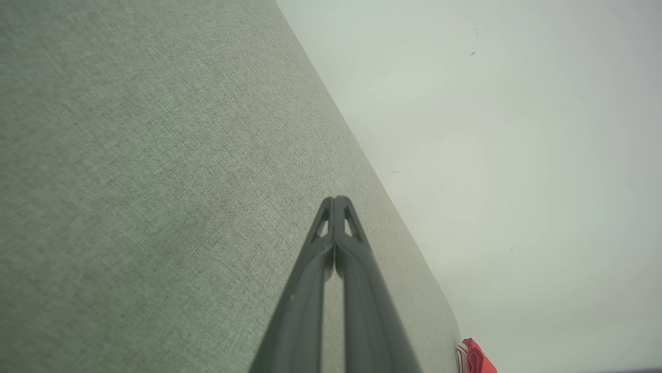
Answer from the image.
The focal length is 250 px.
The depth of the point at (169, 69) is nineteen centimetres.
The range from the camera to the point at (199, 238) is sixteen centimetres.
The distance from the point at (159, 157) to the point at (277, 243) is eleven centimetres.
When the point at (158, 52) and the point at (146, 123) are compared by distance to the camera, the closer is the point at (146, 123).
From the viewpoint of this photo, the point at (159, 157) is sixteen centimetres away.
